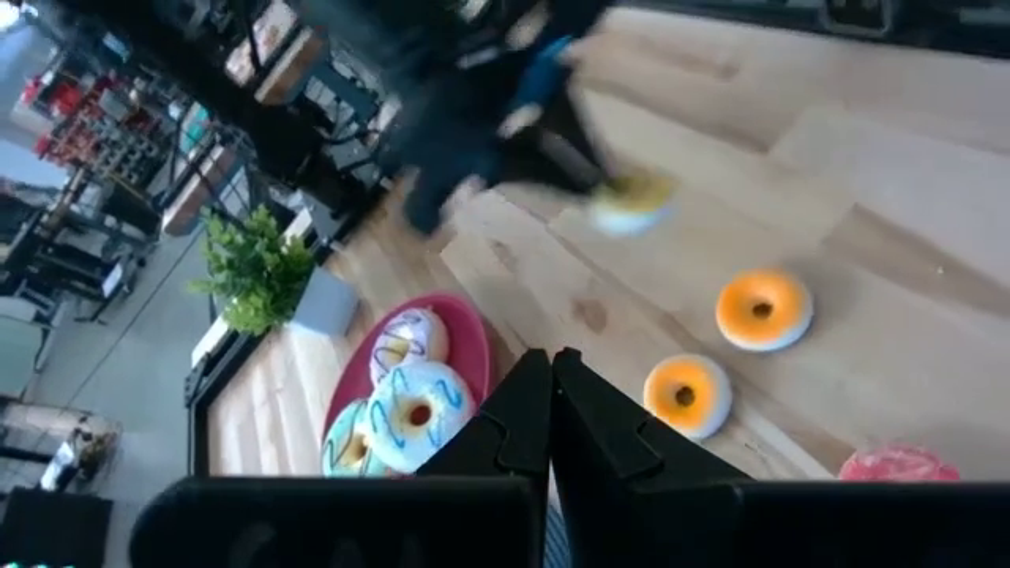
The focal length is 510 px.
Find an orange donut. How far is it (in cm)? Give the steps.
Position in the image: (766, 300)
Edge pixels: (764, 270), (764, 351)
Size in pixels = 351 − 270 = 81 px
True size ≈ 4.7 cm
Depth = focal length × true size / size in pixels = 510 × 4.7 / 81 = 29.6 cm
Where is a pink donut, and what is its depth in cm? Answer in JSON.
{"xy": [895, 463], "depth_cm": 21.7}
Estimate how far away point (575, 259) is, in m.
0.41
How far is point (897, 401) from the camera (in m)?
0.24
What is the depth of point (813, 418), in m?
0.26
